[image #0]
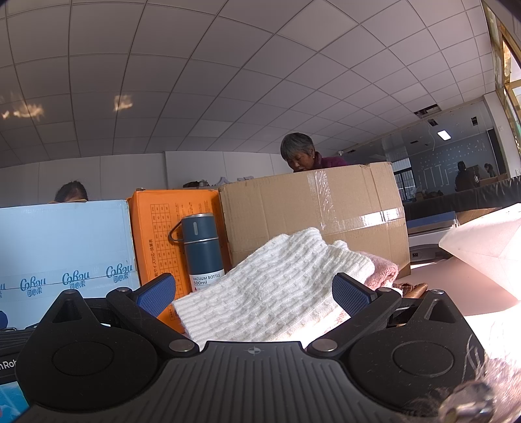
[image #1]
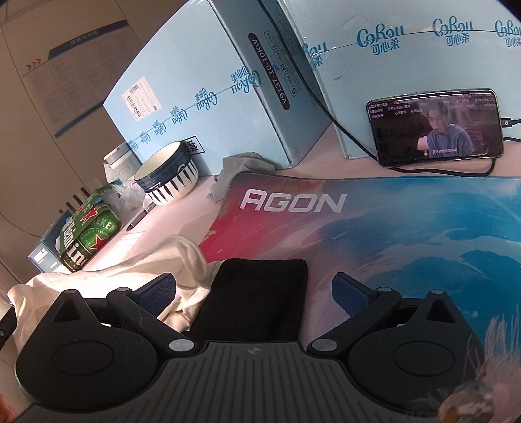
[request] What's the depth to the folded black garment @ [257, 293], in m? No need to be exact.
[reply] Estimated at 0.2 metres.
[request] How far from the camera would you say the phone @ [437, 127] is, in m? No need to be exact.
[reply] I'd say 0.2 metres.
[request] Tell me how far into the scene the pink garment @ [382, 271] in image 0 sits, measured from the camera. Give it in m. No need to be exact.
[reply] 0.3 metres or so.
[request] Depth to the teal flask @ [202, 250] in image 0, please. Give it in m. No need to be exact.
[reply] It's 0.4 metres away.
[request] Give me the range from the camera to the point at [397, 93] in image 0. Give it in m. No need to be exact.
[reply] It's roughly 2.9 metres from the lens.
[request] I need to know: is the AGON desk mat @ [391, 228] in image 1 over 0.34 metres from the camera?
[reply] nope
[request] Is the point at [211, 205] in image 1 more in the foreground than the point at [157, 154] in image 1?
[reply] yep
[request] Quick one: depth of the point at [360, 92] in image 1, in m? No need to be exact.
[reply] The point at [360, 92] in image 1 sits about 0.2 metres away.
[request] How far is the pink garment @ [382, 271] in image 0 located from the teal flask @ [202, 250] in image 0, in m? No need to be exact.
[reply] Around 0.3 metres.
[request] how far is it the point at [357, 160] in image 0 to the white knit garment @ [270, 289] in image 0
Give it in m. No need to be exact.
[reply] It's about 6.3 metres.
